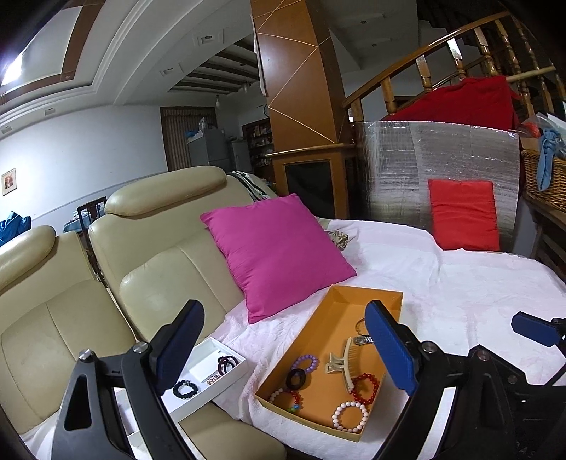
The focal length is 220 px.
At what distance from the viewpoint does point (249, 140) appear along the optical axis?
17.085 ft

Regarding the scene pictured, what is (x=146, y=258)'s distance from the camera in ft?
1.885

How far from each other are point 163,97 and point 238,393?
4.914 metres

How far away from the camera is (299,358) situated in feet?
1.422

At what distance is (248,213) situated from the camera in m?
0.673

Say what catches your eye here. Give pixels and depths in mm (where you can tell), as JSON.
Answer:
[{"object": "white-and-red bead bracelet", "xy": [286, 396]}, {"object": "black bead bracelet", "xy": [185, 388]}, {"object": "wooden column", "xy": [301, 71], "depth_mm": 902}, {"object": "wicker basket", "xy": [558, 184]}, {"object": "red pillow", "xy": [463, 214], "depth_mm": 791}, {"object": "stair railing", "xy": [425, 60]}]

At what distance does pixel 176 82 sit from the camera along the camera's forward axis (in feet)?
9.130

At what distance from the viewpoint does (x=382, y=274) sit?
708 mm

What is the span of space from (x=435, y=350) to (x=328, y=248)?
0.655m

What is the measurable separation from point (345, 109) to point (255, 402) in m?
1.430

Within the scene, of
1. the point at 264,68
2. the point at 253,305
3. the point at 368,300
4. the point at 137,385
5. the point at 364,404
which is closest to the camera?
the point at 137,385

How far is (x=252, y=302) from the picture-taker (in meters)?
0.585

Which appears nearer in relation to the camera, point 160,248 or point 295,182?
point 160,248

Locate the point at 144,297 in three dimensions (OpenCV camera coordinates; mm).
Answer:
(-381, 151, 501)

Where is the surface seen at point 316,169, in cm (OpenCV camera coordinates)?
(17.9, -39.0, 110.2)

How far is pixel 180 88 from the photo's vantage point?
10.391ft

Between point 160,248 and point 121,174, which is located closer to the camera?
point 160,248

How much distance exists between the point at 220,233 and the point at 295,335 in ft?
1.199
